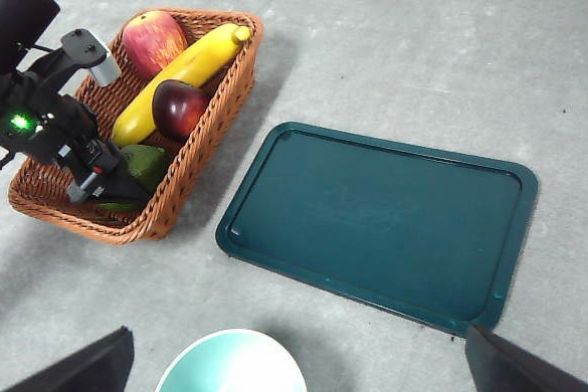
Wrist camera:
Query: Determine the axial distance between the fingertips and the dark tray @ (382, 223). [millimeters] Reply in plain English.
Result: Looking down the gripper's axis, the fingertips are behind the dark tray @ (382, 223) by 283 millimeters.
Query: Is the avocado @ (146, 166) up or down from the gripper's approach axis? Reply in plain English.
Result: In gripper coordinates, the vertical direction toward the avocado @ (146, 166) is down.
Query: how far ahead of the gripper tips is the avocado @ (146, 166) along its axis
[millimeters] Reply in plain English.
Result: In the pointing direction, the distance still to close between the jaws and the avocado @ (146, 166) is 338 millimeters.
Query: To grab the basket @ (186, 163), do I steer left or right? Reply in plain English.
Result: Relative to the gripper, the basket @ (186, 163) is on the left.
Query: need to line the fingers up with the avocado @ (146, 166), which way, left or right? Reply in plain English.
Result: From the hand's current position, the avocado @ (146, 166) is to the left.
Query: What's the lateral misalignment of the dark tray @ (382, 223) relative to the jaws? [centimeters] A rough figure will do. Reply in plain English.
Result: The lateral offset of the dark tray @ (382, 223) from the gripper fingertips is 8 centimeters to the right.
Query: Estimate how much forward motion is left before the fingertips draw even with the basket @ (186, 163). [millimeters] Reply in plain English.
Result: Projected onto the approach axis, the distance from the fingertips to the basket @ (186, 163) comes to 320 millimeters.
